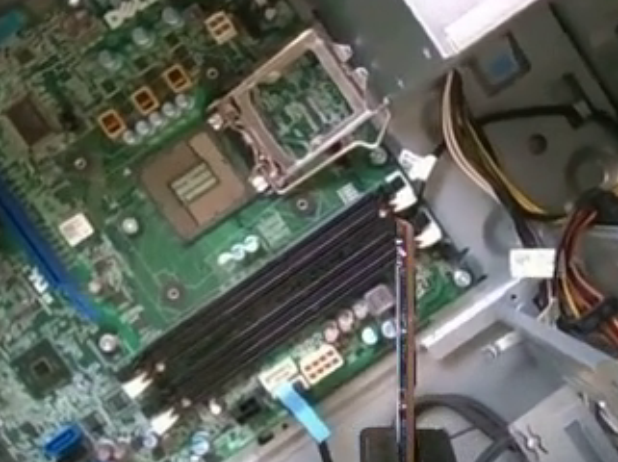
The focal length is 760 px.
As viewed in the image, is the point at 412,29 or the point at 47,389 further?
the point at 47,389

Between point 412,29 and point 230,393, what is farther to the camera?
point 230,393

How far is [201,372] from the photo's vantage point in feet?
1.20

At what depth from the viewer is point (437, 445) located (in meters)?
0.16

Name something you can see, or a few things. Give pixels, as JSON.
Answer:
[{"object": "ram", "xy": [407, 355]}]

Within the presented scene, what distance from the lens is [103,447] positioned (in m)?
0.36

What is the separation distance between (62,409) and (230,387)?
81 mm

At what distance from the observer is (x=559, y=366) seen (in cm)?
31.9

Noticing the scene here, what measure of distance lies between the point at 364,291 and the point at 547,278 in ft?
0.28

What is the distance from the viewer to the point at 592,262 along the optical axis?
0.35m

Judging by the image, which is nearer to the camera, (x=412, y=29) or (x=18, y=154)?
(x=412, y=29)

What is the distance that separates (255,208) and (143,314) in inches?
2.91

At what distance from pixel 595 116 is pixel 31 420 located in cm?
31.4

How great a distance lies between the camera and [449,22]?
8.78 inches

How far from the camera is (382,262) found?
0.36 meters

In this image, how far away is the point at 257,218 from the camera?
368 millimetres

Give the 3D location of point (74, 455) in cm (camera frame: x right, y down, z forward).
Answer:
(-11.1, 10.7, 36.4)

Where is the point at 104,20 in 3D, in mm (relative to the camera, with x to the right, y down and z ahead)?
(-95, -99, 364)
